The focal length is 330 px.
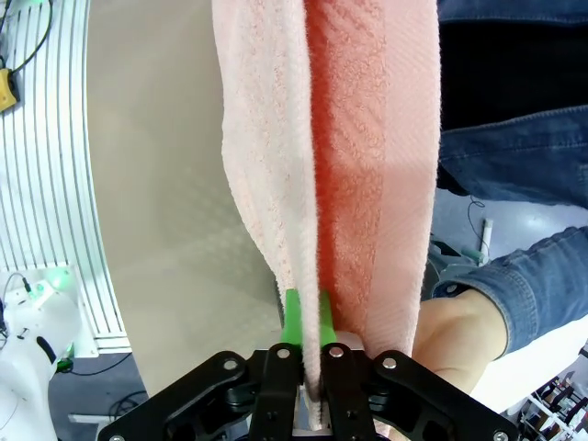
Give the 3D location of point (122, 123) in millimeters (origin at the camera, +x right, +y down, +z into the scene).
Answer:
(-270, -162, 456)

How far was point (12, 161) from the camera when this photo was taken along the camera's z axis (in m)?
0.523

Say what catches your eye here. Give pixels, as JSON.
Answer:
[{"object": "towel", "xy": [349, 138]}]

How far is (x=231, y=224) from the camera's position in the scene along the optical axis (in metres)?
0.547

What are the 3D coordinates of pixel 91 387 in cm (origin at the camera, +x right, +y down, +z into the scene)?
(-121.2, 95.4, 155.3)

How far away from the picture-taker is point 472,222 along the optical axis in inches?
73.70

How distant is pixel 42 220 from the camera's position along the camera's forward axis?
1.882 ft

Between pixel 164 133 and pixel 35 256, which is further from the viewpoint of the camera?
pixel 35 256

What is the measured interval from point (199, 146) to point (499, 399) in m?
1.317

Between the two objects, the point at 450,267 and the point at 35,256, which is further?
the point at 450,267

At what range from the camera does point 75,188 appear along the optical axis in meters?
0.581

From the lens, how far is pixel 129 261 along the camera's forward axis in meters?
0.515

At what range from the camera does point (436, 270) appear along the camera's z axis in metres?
1.300

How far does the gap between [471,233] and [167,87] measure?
6.435ft

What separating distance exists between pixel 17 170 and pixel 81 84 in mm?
236

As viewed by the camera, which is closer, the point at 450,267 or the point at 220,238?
the point at 220,238

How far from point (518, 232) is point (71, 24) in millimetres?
2633

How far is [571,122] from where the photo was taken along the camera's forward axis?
0.983 feet
